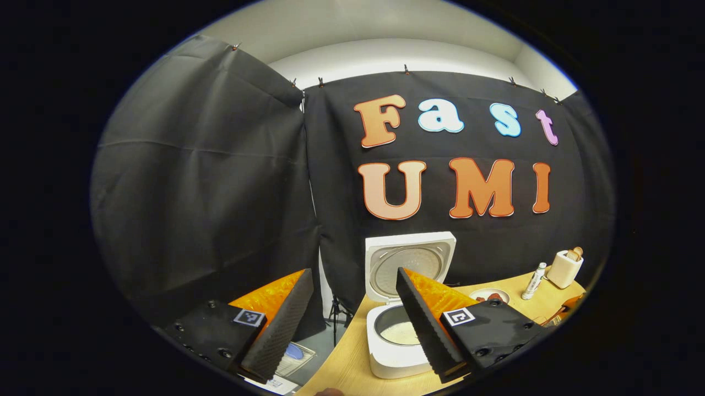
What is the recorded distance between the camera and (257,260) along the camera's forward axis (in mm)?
540

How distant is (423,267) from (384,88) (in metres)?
0.99

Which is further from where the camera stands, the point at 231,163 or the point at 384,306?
the point at 231,163

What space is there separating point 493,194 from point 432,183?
32.8 centimetres

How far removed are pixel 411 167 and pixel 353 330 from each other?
815mm

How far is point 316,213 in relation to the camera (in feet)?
3.15

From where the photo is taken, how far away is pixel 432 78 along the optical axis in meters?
0.70

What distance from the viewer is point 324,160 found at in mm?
937

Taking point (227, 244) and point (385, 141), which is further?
point (385, 141)

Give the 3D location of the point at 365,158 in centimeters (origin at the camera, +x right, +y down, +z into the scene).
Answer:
(6.5, -22.5, 86.3)

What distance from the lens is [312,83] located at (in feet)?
3.05

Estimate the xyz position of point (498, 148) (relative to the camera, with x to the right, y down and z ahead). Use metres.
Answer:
(0.724, -0.281, 0.613)

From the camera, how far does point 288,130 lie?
81.4 centimetres

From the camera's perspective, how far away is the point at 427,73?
0.71 metres

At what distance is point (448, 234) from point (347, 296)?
90.6 cm

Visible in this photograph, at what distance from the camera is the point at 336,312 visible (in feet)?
3.38

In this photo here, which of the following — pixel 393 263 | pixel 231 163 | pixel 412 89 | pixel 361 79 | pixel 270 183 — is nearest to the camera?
pixel 393 263

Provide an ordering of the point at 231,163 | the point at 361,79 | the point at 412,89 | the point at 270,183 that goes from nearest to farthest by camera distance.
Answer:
the point at 231,163
the point at 270,183
the point at 412,89
the point at 361,79

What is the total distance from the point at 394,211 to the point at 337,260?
1.547ft

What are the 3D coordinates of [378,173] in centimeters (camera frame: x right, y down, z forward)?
(12.7, -13.5, 83.9)

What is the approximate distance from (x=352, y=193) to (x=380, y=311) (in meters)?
0.66

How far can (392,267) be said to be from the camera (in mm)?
402
